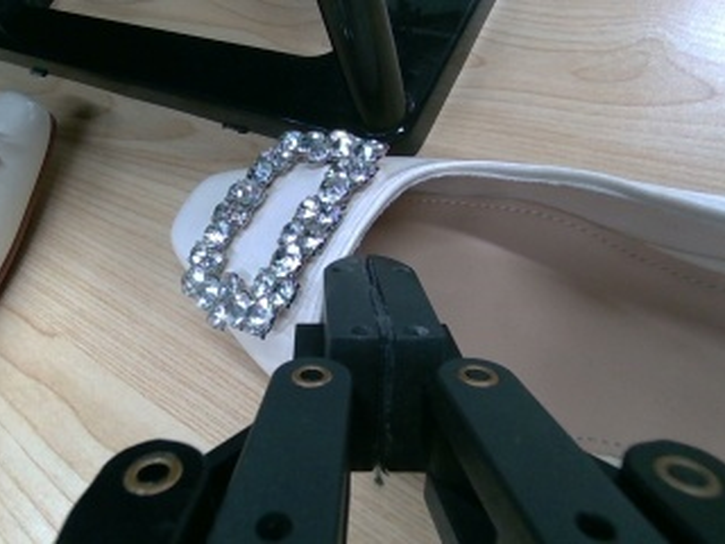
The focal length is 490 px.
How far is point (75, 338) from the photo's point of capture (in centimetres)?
17.0

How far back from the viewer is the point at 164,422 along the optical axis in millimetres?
151

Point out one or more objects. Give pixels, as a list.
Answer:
- rhinestone buckle (284, 227)

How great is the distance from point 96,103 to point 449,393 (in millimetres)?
219

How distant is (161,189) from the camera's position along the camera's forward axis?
0.186 metres

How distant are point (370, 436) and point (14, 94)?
0.202 m

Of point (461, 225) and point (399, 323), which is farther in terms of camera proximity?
point (461, 225)

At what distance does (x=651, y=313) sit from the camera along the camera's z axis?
0.105 m

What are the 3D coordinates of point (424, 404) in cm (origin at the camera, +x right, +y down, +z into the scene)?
(1.0, 2.1, 7.9)

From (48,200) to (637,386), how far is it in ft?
0.717

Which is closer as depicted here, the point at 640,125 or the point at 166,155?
the point at 640,125

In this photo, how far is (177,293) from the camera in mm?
167

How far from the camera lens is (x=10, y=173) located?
174mm

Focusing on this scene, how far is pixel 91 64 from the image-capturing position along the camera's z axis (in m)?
0.207

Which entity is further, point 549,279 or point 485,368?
point 549,279

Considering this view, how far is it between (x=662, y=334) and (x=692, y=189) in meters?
0.060

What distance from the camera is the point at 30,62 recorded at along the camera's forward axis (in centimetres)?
22.9

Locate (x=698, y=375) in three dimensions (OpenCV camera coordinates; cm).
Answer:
(6.4, 2.0, 9.8)
